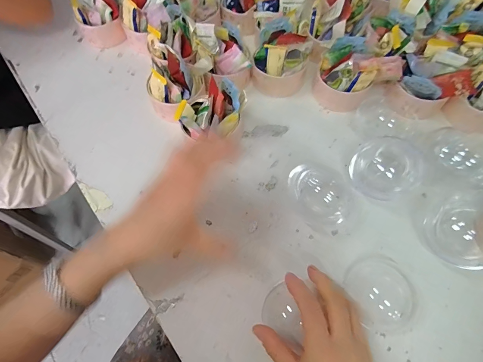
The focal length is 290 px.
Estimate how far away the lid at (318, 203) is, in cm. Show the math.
Edge pixels: (298, 165), (346, 233)
True span: about 10.6 cm
Span in pixels = sqrt((346 - 298)^2 + (233 - 165)^2) = 83 px
Depth = focal length * true span / span in pixels = 290 * 10.6 / 83 = 37.0 cm
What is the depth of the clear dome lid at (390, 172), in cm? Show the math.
Edge pixels: (348, 170), (423, 170)
True span: about 9.8 cm
Span in pixels = 423 - 348 = 75 px
Depth = focal length * true span / span in pixels = 290 * 9.8 / 75 = 37.9 cm
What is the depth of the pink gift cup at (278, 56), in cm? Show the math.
Edge pixels: (281, 15), (281, 97)
True span: about 12.5 cm
Span in pixels = 97 - 15 = 82 px
Depth = focal length * true span / span in pixels = 290 * 12.5 / 82 = 44.2 cm
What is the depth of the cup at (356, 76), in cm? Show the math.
Edge pixels: (323, 107), (399, 56)
True span: about 13.4 cm
Span in pixels = sqrt((399 - 323)^2 + (107 - 56)^2) = 92 px
Depth = focal length * true span / span in pixels = 290 * 13.4 / 92 = 42.2 cm
